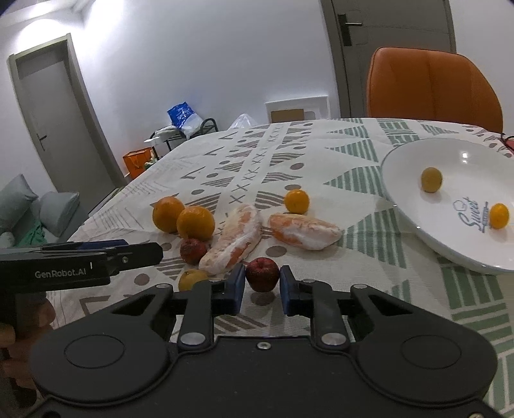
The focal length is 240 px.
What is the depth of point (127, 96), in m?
1.90
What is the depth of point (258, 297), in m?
0.17
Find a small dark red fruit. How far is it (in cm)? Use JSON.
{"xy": [263, 275], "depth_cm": 13.1}
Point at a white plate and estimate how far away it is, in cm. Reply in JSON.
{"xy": [448, 219], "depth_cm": 17.2}
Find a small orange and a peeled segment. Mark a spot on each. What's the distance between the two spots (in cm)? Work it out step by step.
Small orange: pixel (195, 222), depth: about 22.0 cm
Peeled segment: pixel (302, 231), depth: about 19.2 cm
Gap in the image plane: about 9.6 cm
Depth gap = 22.0 - 19.2 = 2.8 cm
Total distance = sqrt(gap in the image plane^2 + depth gap^2) = sqrt(9.6^2 + 2.8^2) = 10.0 cm
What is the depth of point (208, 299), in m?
0.08
